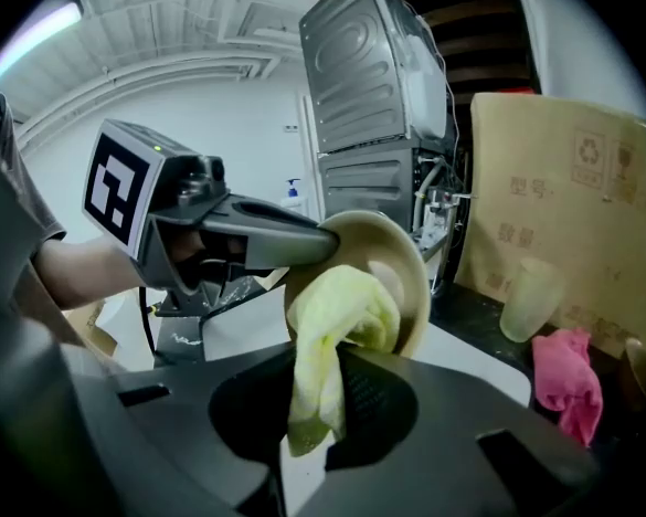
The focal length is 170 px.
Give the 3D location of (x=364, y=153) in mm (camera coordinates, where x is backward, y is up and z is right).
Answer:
(-579, 411, 166)

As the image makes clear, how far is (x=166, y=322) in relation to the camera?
0.244m

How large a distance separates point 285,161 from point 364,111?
1809 millimetres

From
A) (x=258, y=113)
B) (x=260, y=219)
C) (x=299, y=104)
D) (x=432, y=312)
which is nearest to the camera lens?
(x=260, y=219)

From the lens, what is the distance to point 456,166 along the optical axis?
652 millimetres

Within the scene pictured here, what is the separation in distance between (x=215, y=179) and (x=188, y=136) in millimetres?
2201

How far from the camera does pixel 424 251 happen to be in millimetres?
165

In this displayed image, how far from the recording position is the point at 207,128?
1344 mm

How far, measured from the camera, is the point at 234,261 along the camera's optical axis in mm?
108

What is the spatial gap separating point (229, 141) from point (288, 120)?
0.851 meters

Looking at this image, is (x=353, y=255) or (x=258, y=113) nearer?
(x=353, y=255)

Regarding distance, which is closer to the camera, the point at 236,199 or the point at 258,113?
the point at 236,199

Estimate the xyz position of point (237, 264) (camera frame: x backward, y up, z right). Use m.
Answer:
(-0.110, -0.004, -0.060)

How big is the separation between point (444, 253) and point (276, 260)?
25.0 cm

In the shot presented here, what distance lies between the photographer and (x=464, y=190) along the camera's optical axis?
767 millimetres

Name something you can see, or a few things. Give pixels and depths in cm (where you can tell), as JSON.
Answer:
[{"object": "pink cloth", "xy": [569, 377]}, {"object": "yellow cloth", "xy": [340, 316], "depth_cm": 8.2}]

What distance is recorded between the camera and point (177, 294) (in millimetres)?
113

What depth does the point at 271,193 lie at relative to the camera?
204.4 centimetres
